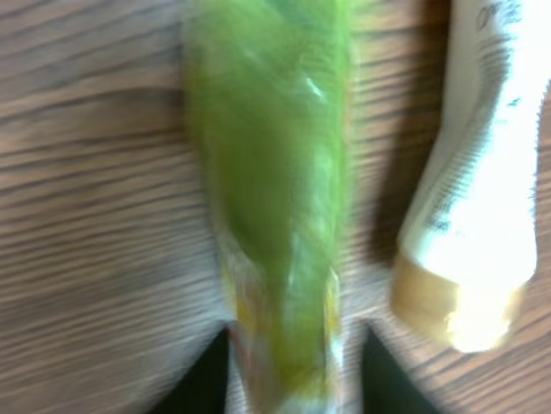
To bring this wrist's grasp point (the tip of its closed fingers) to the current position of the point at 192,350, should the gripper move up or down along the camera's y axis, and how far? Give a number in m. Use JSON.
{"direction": "down", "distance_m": 0.031}

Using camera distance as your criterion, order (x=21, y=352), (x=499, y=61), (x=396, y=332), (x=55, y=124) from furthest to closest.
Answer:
1. (x=396, y=332)
2. (x=21, y=352)
3. (x=55, y=124)
4. (x=499, y=61)

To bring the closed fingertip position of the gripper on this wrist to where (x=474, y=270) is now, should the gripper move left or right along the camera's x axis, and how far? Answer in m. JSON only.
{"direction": "right", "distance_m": 0.063}

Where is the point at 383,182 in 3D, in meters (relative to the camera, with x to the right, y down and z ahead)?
(0.047, -0.011, 0.160)

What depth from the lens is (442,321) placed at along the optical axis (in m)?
0.127

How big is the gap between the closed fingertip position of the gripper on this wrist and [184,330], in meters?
0.085

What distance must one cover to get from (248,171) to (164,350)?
0.313 feet

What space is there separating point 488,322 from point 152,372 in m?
0.141

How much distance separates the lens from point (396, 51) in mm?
145

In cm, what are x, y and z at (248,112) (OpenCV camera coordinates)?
(-0.9, -3.0, 12.0)

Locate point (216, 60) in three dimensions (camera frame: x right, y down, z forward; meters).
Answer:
(-0.019, -0.048, 0.122)

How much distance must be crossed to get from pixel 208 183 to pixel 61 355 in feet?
0.322

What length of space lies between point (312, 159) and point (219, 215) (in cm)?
4.2

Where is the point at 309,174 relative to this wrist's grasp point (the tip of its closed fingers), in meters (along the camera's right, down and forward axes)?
(0.009, -0.045, 0.031)

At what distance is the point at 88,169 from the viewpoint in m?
0.140

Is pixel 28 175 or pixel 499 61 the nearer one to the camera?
pixel 499 61

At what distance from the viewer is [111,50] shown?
0.130m

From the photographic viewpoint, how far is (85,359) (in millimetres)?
162

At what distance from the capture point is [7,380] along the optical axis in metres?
0.159

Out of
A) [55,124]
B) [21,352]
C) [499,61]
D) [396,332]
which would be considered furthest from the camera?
[396,332]

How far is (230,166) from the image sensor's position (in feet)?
0.418

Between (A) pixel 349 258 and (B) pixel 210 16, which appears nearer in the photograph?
(B) pixel 210 16

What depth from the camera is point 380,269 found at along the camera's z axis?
0.566ft

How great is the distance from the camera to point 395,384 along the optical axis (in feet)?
0.202

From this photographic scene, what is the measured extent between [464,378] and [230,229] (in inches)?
6.48
